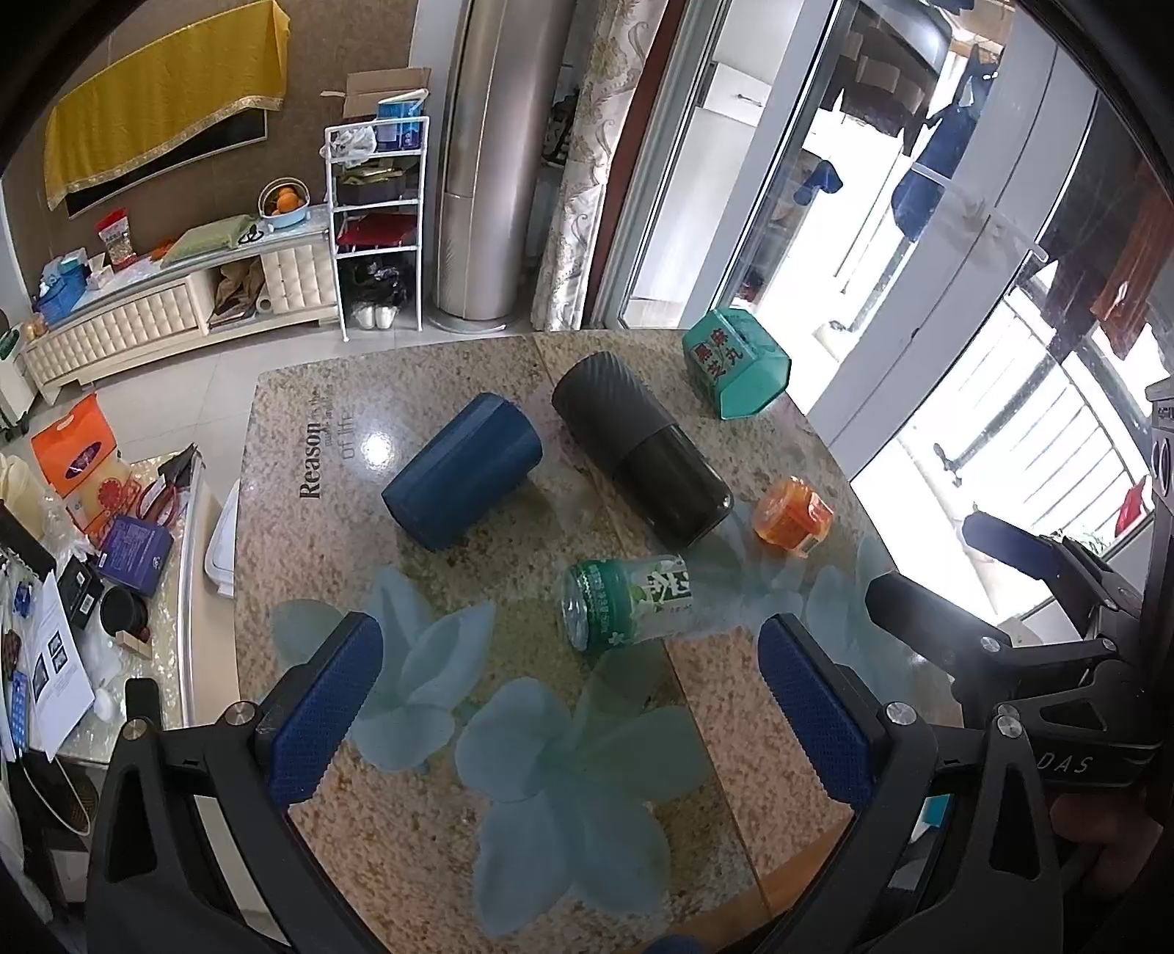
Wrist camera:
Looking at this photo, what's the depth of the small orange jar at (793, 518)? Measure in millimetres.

356 mm, roughly.

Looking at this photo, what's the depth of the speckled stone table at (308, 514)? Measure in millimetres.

326 mm, roughly.

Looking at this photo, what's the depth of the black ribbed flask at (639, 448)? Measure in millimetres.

352 mm, roughly.

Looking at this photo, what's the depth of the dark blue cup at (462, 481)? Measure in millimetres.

311 mm, roughly.

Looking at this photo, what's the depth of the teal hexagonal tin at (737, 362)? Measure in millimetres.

429 mm, roughly.

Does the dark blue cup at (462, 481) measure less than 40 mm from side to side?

no

